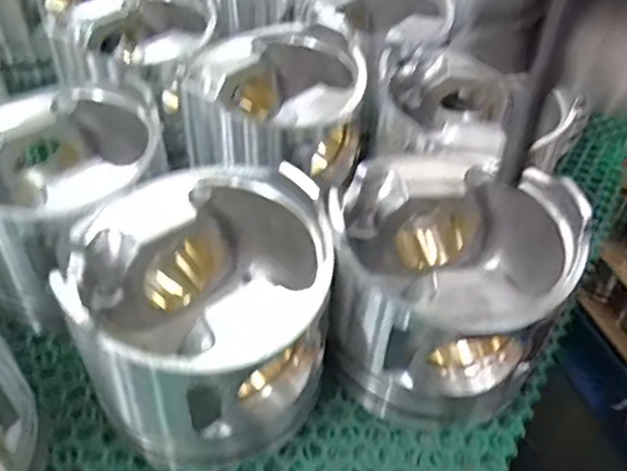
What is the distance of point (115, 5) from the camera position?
1.403 feet

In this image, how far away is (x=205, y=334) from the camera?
0.746 ft

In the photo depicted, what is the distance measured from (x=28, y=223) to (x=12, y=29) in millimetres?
307

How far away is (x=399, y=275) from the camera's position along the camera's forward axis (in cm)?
31.7

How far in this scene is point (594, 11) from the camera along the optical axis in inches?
7.74

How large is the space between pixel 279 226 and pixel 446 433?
13.1 cm

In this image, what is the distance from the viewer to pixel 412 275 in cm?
31.6

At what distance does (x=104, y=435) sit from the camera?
0.927 feet

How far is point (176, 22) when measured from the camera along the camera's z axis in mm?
447

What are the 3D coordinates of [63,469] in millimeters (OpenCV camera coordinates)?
(-114, 107, 272)

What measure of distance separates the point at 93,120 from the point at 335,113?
14.1 centimetres

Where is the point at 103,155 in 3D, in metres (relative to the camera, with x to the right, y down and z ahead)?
(-0.124, -0.047, 0.350)

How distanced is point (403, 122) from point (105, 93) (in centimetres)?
16.5

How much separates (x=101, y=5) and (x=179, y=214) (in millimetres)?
235

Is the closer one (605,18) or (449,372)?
(605,18)

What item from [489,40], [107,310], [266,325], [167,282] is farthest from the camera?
[167,282]

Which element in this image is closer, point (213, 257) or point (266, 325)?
point (266, 325)

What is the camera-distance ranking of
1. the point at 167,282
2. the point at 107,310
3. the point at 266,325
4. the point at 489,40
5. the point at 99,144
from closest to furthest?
1. the point at 489,40
2. the point at 266,325
3. the point at 107,310
4. the point at 167,282
5. the point at 99,144

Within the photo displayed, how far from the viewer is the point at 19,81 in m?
0.51

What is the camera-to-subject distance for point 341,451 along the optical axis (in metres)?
0.28

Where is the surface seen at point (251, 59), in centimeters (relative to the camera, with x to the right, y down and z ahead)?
(-3.9, -11.1, 37.5)

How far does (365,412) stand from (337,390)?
1.8 cm

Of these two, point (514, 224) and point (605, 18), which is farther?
point (514, 224)
